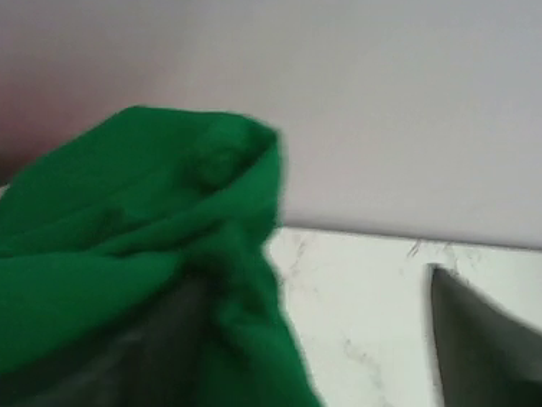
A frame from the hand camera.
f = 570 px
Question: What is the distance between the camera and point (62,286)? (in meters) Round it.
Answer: 0.11 m.

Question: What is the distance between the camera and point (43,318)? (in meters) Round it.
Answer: 0.11 m.

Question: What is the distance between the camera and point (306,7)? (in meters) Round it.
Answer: 0.17 m.

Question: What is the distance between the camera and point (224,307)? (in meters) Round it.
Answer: 0.13 m.

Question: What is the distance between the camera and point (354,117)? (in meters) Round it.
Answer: 0.23 m.

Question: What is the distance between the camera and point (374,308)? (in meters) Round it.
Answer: 0.37 m.

